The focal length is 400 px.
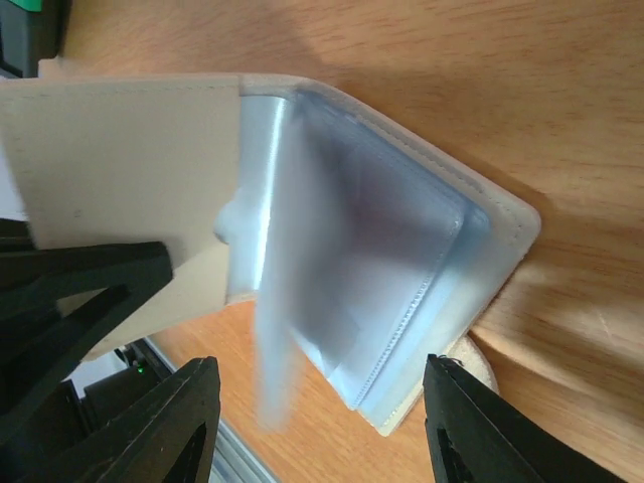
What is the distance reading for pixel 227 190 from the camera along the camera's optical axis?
13.4cm

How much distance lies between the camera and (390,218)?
109 millimetres

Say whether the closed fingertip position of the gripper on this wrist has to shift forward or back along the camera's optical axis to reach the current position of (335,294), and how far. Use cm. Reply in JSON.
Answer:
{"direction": "forward", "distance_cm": 4.2}

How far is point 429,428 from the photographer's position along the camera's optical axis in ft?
0.309

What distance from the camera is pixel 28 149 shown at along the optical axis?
92 mm

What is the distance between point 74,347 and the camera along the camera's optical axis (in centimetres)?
12.1

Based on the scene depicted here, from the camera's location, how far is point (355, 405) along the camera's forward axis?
5.65 inches

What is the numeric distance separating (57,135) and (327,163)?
0.234 ft

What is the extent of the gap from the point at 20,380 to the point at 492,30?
0.512ft

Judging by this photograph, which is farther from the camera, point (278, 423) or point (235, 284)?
point (278, 423)

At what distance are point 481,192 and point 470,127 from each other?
0.053 feet

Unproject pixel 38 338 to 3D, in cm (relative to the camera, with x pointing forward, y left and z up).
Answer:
(12.3, 8.8, -3.1)

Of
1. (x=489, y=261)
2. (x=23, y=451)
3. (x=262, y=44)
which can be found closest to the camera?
(x=489, y=261)

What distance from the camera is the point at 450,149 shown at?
9.9cm

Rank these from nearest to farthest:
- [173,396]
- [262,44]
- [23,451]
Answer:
[173,396]
[262,44]
[23,451]

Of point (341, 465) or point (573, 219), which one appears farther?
point (341, 465)

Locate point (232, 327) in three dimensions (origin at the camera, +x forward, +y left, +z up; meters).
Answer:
(0.238, 0.052, -0.053)

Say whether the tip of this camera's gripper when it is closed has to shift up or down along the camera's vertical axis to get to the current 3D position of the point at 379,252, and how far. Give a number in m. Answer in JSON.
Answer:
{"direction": "up", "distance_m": 0.030}

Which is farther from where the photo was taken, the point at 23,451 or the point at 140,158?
the point at 23,451

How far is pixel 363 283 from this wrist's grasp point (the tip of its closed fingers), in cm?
3.7

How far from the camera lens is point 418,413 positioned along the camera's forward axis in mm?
136

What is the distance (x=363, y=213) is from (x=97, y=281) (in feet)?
0.264

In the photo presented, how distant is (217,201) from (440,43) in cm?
8.2

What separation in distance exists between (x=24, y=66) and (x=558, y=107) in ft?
1.406

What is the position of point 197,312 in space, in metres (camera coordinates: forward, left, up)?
(0.163, 0.050, -0.031)

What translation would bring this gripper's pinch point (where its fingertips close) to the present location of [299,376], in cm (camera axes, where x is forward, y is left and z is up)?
(9.7, 1.0, -3.3)

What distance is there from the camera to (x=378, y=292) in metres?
0.120
